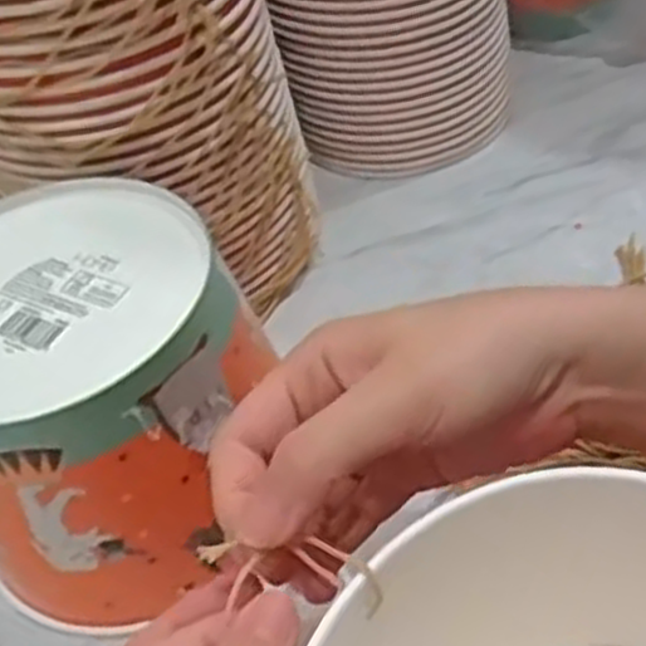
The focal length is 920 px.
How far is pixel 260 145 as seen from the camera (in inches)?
19.16

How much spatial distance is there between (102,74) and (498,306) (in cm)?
22.6

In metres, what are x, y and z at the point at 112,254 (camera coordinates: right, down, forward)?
(-0.085, -0.030, 0.411)

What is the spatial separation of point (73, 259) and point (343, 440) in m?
0.188

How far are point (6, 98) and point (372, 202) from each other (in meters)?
0.230

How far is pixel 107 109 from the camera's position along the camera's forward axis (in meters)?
0.437

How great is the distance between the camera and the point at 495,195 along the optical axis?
1.876ft

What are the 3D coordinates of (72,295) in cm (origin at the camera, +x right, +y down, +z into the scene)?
(-9.8, -1.2, 39.9)

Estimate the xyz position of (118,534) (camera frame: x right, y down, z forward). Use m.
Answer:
(-0.077, 0.083, 0.396)

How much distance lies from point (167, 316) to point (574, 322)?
0.164 meters

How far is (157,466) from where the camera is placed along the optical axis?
0.382m

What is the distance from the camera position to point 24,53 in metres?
0.416

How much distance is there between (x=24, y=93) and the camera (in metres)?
0.432

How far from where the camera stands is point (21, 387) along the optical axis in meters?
0.364

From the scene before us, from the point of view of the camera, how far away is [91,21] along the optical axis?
1.335 ft

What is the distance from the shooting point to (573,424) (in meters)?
0.304

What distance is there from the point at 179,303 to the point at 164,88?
0.116 metres
